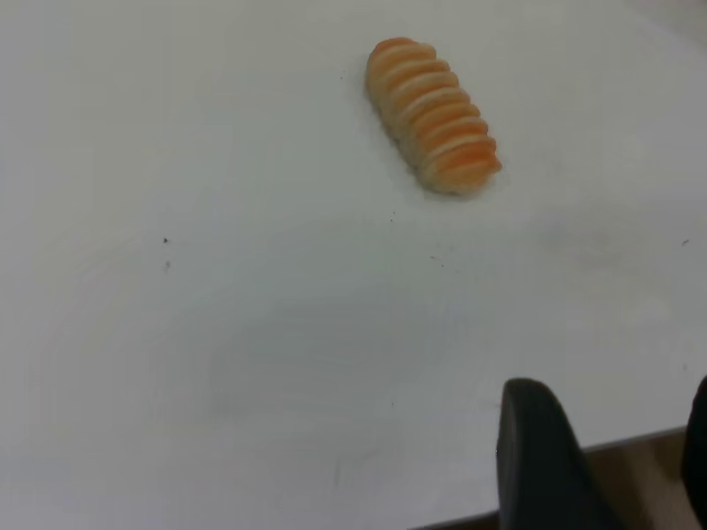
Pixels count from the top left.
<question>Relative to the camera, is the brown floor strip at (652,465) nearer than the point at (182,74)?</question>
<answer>Yes</answer>
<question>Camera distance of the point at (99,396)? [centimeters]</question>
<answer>42.3 centimeters or so.</answer>
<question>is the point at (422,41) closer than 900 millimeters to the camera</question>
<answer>Yes</answer>
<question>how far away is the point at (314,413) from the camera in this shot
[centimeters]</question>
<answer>42.0 centimeters from the camera.</answer>
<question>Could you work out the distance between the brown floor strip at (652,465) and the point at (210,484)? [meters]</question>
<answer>It comes to 0.276 meters.</answer>
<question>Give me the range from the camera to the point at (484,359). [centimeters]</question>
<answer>I'd say 43.8 centimeters.</answer>
